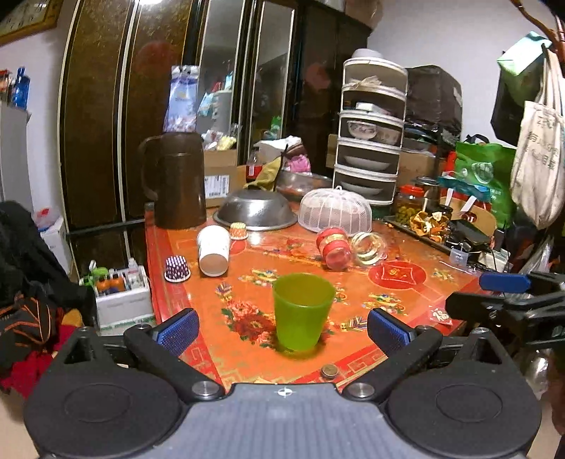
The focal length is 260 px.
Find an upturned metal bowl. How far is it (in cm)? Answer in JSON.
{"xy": [256, 212], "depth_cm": 70.9}
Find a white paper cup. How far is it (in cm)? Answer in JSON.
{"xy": [213, 254], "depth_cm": 44.3}
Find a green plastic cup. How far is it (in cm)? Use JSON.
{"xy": [303, 314], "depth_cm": 27.9}
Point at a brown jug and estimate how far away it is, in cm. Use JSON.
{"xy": [175, 180], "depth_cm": 62.5}
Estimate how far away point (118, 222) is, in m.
1.113
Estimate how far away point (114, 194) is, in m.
1.052
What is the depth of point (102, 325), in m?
0.993
